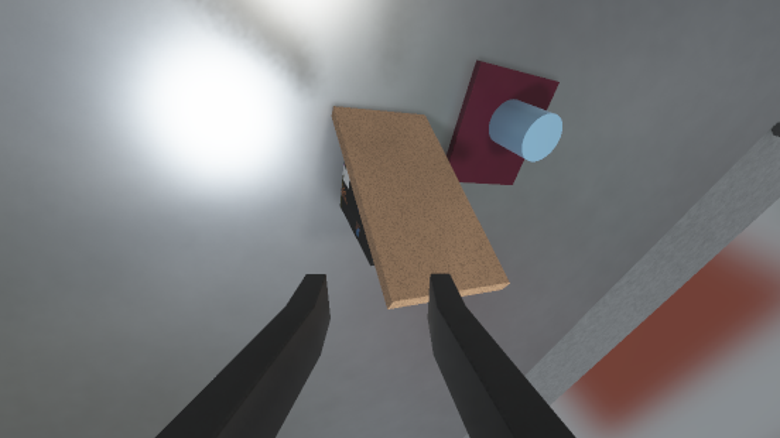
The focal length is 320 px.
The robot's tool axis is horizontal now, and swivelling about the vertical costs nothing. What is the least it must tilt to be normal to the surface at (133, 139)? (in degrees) 90
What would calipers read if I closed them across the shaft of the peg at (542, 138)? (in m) 0.046
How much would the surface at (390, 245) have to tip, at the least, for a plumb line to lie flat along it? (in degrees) 22
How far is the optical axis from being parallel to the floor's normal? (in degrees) 39
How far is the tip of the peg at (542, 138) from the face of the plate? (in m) 0.053
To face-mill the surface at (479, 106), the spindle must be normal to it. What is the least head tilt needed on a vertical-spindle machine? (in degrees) 0
